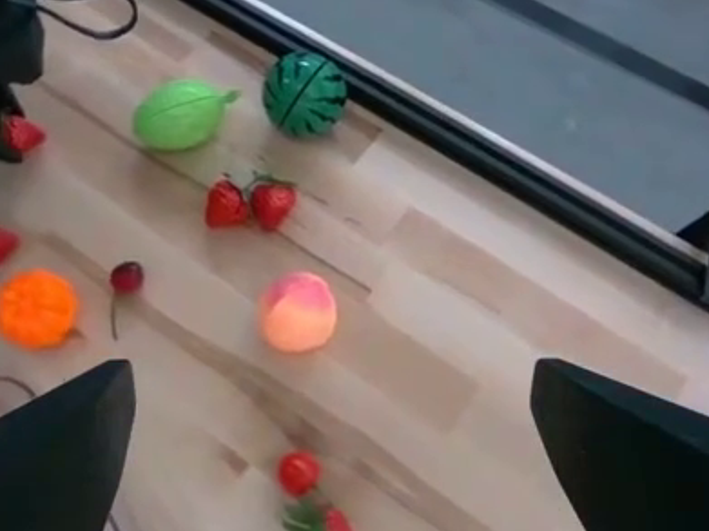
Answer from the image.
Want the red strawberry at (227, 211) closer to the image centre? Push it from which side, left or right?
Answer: Left
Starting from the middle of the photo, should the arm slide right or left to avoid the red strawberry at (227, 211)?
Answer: Right
